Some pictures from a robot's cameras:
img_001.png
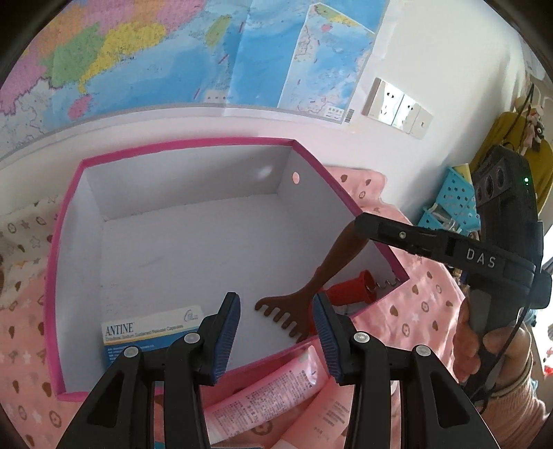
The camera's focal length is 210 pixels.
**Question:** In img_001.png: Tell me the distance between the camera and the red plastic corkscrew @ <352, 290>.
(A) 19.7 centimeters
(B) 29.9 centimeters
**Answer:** (A)

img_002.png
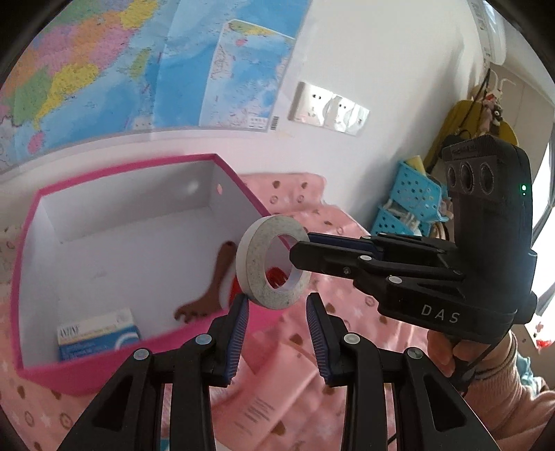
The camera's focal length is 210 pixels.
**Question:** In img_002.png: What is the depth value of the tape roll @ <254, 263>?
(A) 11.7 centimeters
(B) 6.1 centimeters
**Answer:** (A)

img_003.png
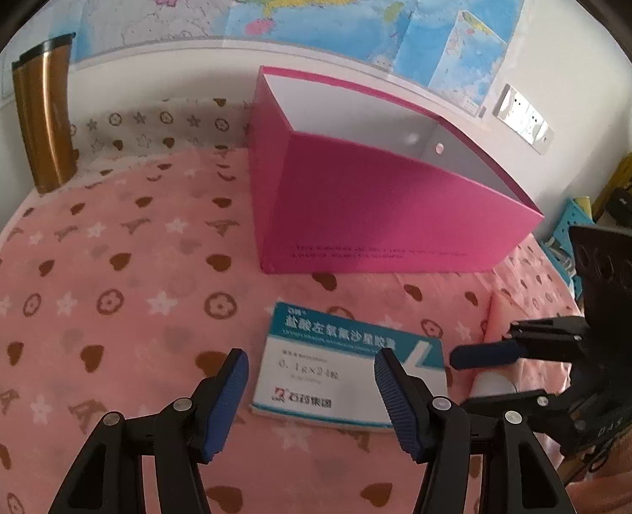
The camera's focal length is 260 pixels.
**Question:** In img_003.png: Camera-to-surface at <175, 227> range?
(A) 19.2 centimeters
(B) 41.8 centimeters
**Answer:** (A)

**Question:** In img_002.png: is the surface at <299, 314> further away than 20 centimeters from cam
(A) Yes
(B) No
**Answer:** (A)

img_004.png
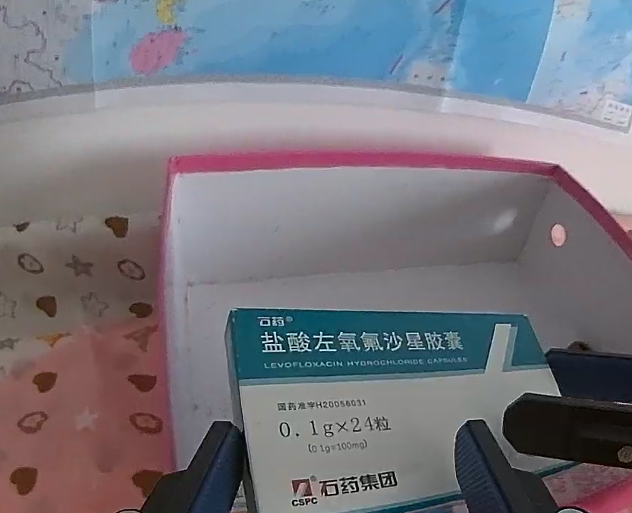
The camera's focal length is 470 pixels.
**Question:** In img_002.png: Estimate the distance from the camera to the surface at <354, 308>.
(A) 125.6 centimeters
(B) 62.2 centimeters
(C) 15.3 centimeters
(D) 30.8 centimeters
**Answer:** (D)

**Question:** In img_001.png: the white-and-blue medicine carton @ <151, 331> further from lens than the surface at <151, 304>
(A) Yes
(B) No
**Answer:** (B)

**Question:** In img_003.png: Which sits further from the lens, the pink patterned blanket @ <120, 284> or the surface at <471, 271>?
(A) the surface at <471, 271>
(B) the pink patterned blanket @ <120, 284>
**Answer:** (A)

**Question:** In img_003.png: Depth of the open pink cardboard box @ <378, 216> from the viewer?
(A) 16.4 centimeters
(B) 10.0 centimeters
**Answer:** (A)

